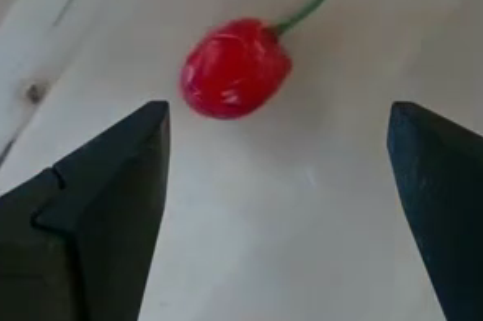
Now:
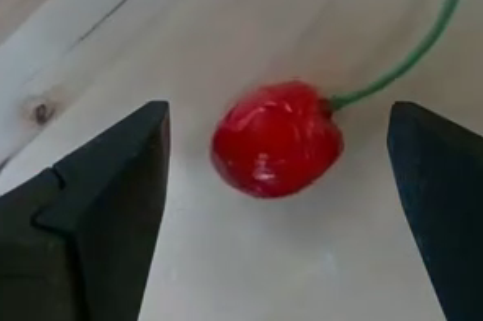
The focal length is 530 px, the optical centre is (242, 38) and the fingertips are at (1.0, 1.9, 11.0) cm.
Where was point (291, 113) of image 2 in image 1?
[238, 39]
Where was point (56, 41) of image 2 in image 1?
[34, 28]
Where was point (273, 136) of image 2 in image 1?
[227, 61]
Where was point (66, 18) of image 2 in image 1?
[39, 6]
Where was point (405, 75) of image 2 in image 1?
out of view
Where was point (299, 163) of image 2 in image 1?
[255, 81]
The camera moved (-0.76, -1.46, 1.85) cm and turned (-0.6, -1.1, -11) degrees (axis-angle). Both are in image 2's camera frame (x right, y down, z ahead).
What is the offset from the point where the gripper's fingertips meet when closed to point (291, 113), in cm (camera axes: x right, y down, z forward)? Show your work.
Same point in image 1: (238, 39)
Lens distortion: small
With the camera's turn undone = (238, 39) rotated by (0.6, 1.1, 11) degrees = (249, 34)
Parallax in y = 34 - 113 = -79 px
Pixels from centre = 34 - 38 = -4 px
Depth = (focal length * move down - pixels from centre * move ahead) / parallax = (530 * (-1.46) - (-4) * 1.85) / (-79) = (-773.8 - (-7.4)) / (-79) = -766.4 / (-79) = 9.7 cm
Right of the camera = (x - centre x) * depth / focal length = (291 - 242) * 9.7 / 530 = 0.9 cm
Down from the camera = (y - centre y) * depth / focal length = (113 - 38) * 9.7 / 530 = 1.4 cm
Offset = (right, down, depth) - fingertips = (0.9, 1.4, 9.7) - (1.0, 1.9, 11.0) = (-0.1, -0.5, -1.3) cm
Is that point where the fingertips would close? yes
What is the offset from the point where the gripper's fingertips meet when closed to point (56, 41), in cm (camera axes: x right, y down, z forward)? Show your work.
Same point in image 1: (34, 28)
Lens distortion: small
With the camera's turn undone = (34, 28) rotated by (0.6, 1.1, 11) degrees = (52, -16)
Parallax in y = -16 - 41 = -57 px
Pixels from centre = -16 - 38 = -54 px
Depth = (focal length * move down - pixels from centre * move ahead) / parallax = (530 * (-1.46) - (-54) * 1.85) / (-57) = (-773.8 - (-99.9)) / (-57) = -673.9 / (-57) = 11.8 cm
Right of the camera = (x - centre x) * depth / focal length = (56 - 242) * 11.8 / 530 = -4.1 cm
Down from the camera = (y - centre y) * depth / focal length = (41 - 38) * 11.8 / 530 = 0.1 cm
Offset = (right, down, depth) - fingertips = (-4.1, 0.1, 11.8) - (1.0, 1.9, 11.0) = (-5.1, -1.8, 0.8) cm
Is that point where the fingertips would close? no
